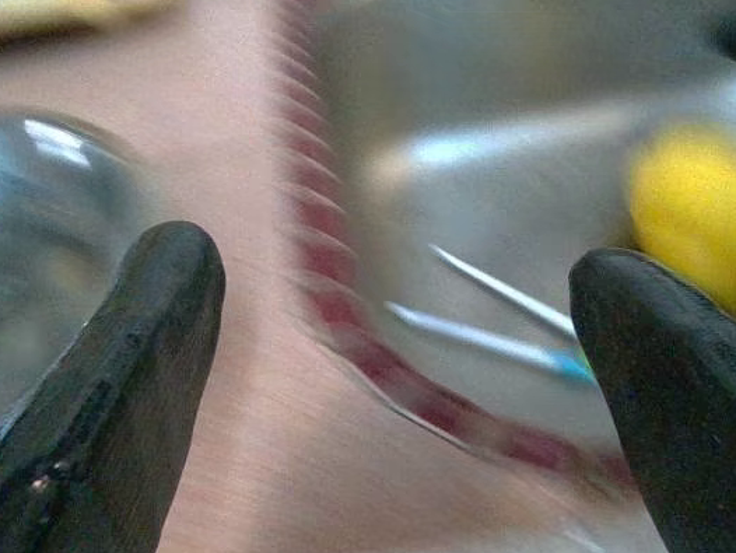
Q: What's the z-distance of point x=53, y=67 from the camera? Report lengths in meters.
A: 0.272 m
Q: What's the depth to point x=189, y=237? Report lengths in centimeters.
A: 9.4 cm
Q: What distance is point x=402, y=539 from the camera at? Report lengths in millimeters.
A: 114 mm
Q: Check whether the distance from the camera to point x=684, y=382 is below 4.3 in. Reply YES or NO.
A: YES
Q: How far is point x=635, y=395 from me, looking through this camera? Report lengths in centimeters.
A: 8.4 cm
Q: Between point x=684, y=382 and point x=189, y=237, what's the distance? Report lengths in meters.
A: 0.077 m
